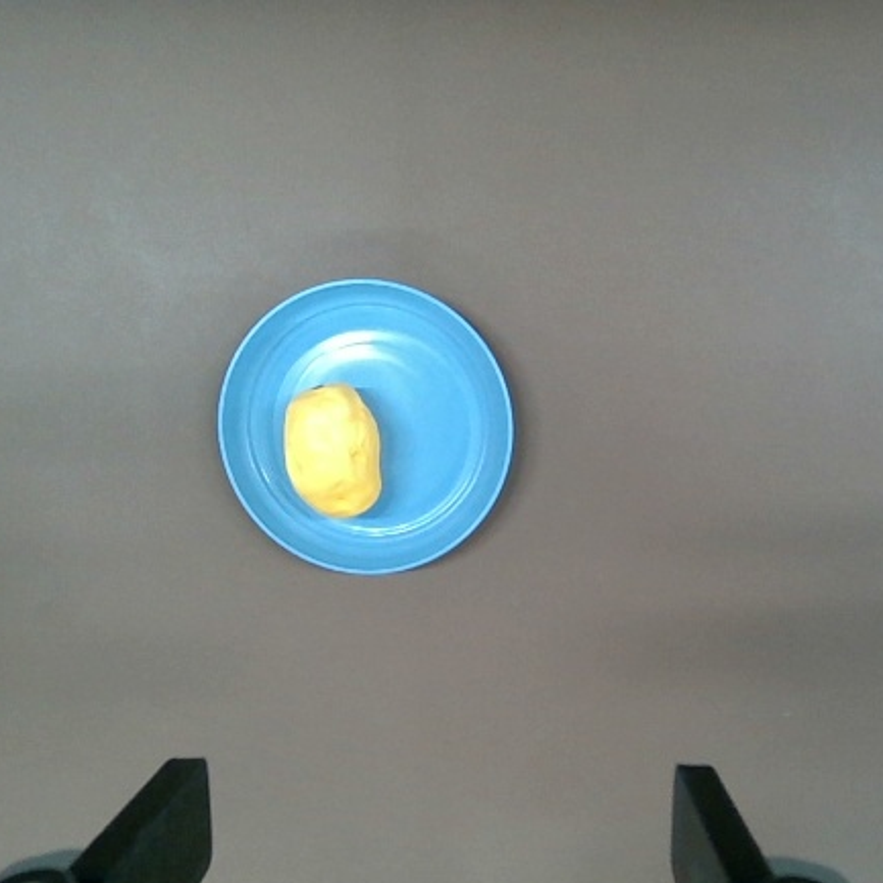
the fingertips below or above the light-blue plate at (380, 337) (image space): below
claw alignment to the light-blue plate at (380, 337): 6.7 cm left, then 12.1 cm up
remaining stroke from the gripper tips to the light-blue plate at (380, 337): 39.0 cm
